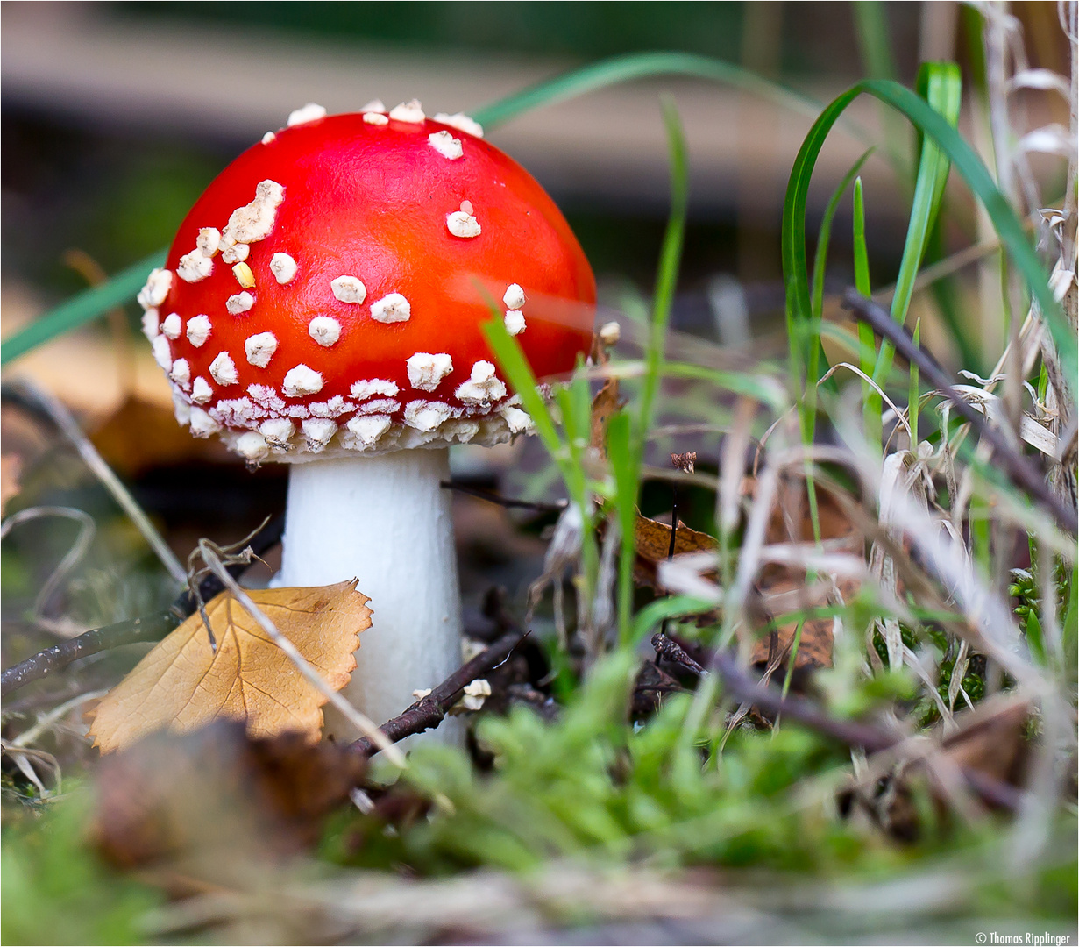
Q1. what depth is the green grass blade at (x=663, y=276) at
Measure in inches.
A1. Its depth is about 7.8 in.

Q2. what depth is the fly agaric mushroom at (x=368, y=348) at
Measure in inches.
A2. Its depth is about 9.4 in.

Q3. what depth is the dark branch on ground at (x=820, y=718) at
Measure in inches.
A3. Its depth is about 7.2 in.

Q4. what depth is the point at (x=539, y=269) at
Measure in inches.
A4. Its depth is about 9.8 in.

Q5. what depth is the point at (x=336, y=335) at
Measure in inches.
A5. Its depth is about 9.3 in.

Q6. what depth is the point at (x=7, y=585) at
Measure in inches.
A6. Its depth is about 13.0 in.

